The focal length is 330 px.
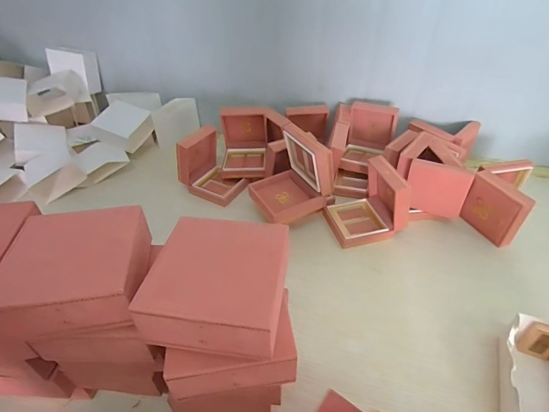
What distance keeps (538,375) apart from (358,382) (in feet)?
0.680

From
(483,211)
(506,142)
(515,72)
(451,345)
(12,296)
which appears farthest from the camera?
(506,142)

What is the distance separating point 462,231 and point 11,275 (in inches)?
23.83

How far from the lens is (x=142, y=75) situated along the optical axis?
3.055 ft

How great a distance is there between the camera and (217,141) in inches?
26.71

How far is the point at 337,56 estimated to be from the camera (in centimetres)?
67.0

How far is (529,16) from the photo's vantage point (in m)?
0.564

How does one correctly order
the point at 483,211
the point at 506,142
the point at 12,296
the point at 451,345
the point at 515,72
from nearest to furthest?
the point at 12,296, the point at 451,345, the point at 483,211, the point at 515,72, the point at 506,142

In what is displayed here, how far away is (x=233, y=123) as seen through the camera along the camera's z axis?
667 mm

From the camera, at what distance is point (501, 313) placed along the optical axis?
1.454ft

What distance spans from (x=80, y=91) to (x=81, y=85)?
0.045ft

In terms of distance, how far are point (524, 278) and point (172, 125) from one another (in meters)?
0.714

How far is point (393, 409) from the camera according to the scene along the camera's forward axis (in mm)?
362

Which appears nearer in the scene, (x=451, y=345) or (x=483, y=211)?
(x=451, y=345)

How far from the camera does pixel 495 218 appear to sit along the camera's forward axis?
1.702 feet

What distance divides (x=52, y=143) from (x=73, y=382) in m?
0.545

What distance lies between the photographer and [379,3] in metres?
0.594

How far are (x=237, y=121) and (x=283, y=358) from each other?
52.0cm

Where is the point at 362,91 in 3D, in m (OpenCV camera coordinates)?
(0.184, -0.241, 0.697)

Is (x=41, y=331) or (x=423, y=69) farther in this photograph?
(x=423, y=69)

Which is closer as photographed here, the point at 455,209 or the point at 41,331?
the point at 41,331

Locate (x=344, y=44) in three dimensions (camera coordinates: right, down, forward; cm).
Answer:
(13.8, -31.8, 65.3)

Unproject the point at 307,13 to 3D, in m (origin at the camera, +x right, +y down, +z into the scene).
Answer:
(0.063, -0.364, 0.629)
